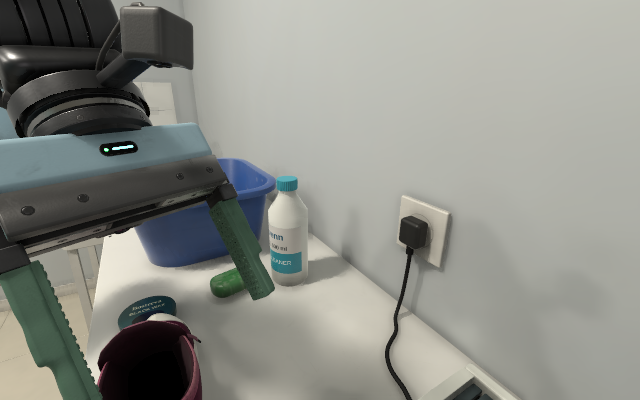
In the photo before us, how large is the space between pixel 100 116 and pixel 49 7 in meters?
0.072

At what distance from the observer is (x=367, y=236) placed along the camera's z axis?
0.559 metres

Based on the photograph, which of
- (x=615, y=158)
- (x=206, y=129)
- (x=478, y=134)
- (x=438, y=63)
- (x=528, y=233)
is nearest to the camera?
(x=615, y=158)

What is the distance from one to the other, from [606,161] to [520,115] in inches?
3.27

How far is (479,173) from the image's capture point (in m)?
0.350

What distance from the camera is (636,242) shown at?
0.245 m

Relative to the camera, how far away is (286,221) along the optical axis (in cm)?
50.0

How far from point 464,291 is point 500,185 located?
0.501 ft

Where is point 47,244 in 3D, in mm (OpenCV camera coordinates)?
(-143, 23, 157)

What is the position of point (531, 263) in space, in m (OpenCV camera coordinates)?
(0.226, 0.068, 0.318)

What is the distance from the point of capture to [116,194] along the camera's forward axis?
160 millimetres

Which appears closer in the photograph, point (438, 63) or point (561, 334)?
point (561, 334)

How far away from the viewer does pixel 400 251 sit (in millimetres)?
489

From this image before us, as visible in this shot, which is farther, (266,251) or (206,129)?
(206,129)

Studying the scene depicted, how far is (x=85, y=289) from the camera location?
1291mm

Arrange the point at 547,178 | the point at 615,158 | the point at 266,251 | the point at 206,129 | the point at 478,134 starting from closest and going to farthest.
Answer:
the point at 615,158
the point at 547,178
the point at 478,134
the point at 266,251
the point at 206,129

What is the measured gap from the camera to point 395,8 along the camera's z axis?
0.413 metres

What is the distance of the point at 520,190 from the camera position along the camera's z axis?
0.315 metres

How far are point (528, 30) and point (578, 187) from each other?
0.155m

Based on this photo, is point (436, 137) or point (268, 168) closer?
point (436, 137)

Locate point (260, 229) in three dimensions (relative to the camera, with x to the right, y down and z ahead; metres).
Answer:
(-0.139, 0.069, 0.696)

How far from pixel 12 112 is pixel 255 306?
0.412 metres

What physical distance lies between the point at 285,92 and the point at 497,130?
543mm
